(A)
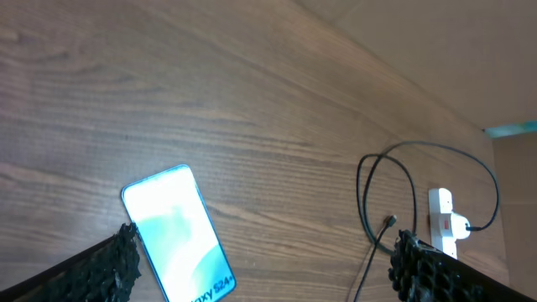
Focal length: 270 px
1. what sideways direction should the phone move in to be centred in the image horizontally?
right
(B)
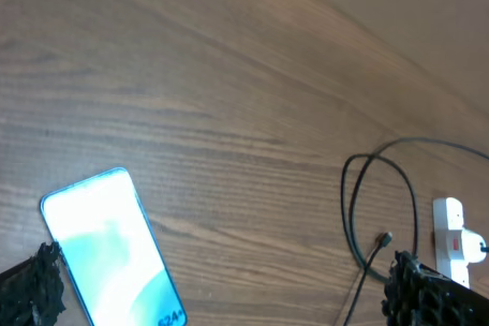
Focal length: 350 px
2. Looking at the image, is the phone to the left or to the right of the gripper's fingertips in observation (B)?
left
